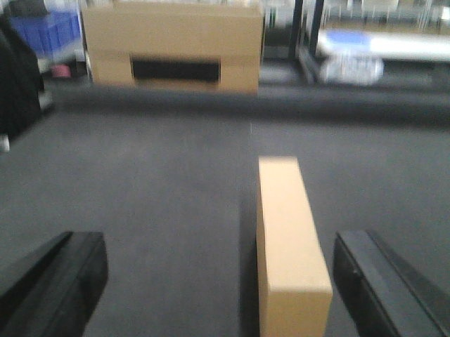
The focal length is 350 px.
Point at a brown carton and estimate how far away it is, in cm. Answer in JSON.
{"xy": [175, 45], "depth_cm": 92.6}
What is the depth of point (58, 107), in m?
1.002
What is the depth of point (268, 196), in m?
0.416
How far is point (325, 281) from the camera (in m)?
0.300
